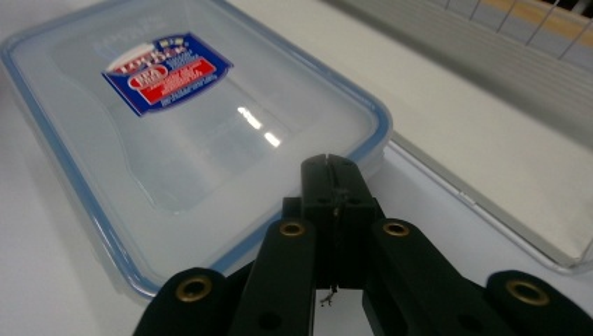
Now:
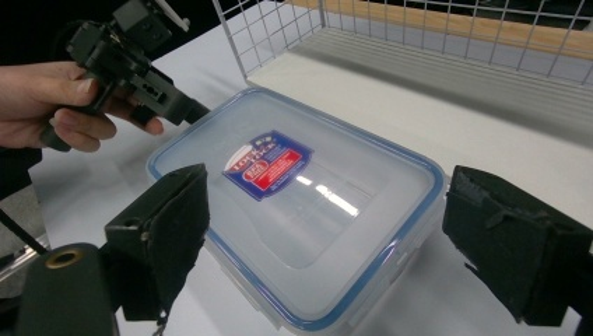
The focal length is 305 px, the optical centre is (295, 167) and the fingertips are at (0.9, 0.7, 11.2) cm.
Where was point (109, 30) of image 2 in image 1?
out of view
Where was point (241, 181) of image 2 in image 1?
[124, 87]
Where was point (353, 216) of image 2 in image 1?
[262, 153]
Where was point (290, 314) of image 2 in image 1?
[136, 273]
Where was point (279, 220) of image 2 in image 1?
[160, 145]
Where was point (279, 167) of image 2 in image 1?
[181, 78]
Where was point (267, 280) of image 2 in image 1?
[119, 222]
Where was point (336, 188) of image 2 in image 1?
[249, 115]
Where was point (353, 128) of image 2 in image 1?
[293, 47]
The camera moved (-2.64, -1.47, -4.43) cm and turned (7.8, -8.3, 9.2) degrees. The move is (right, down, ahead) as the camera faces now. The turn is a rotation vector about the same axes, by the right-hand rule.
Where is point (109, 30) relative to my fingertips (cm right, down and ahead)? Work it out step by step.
In image 1: out of view, so can't triangulate
Depth: about 25.3 cm
Right of the camera: about -15.6 cm
Down from the camera: about -11.5 cm
From the fingertips = (right, down, depth) - fingertips = (-15.6, -11.5, 25.3) - (0.9, 0.7, 11.2) = (-16.5, -12.2, 14.1) cm
Is that point where the fingertips would close? no
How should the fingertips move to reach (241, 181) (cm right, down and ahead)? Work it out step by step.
In image 1: (124, 87)
Lens distortion: small
Corrected for the turn = (124, 87) rotated by (-7.8, 8.3, -9.2) degrees = (174, 156)
Shift in x = 174 - 241 = -67 px
Pixels from centre = 174 - 295 = -121 px
Depth = (focal length * move right - pixels from centre * move ahead) / shift = (305 * (-2.64) - (-121) * (-4.43)) / (-67) = (-805.2 - 536.03) / (-67) = -1341.23 / (-67) = 20.0 cm
Right of the camera = (x - centre x) * depth / focal length = (241 - 295) * 20.0 / 305 = -3.5 cm
Down from the camera = (y - centre y) * depth / focal length = (181 - 167) * 20.0 / 305 = 0.9 cm
From the fingertips = (right, down, depth) - fingertips = (-3.5, 0.9, 20.0) - (0.9, 0.7, 11.2) = (-4.4, 0.2, 8.8) cm
Is that point where the fingertips would close? no
